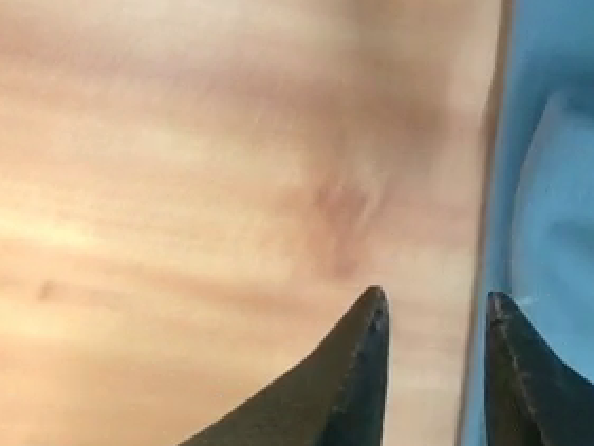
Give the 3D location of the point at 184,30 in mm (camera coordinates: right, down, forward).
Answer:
(-20, -36, 158)

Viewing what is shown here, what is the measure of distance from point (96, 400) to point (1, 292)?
0.04m

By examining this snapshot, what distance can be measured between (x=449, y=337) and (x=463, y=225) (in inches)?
1.32

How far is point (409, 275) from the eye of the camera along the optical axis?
0.19 meters

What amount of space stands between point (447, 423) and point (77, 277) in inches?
3.91

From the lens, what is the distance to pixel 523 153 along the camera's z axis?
166 mm

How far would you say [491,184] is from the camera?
0.560 feet

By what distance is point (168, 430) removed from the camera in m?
0.22

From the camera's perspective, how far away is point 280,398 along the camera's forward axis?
0.10 metres

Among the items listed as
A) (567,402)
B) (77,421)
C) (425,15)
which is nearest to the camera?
(567,402)

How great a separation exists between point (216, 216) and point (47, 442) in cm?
8.8

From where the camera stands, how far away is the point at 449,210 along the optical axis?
0.18 meters

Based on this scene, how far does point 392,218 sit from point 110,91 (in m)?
0.06

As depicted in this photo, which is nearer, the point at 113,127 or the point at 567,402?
the point at 567,402

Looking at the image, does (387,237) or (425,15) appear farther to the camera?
(387,237)

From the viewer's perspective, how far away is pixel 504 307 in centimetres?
13.0

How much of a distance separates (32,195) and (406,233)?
79 mm

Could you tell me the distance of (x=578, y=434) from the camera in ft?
0.27

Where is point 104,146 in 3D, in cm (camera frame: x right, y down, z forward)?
(-3.8, -1.5, 17.5)

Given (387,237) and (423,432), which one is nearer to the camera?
(387,237)

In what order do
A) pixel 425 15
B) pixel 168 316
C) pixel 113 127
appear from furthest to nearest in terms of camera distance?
pixel 168 316 → pixel 113 127 → pixel 425 15

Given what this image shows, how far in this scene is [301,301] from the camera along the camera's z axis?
0.20 m

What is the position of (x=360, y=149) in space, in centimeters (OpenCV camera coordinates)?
(1.3, -1.5, 17.0)
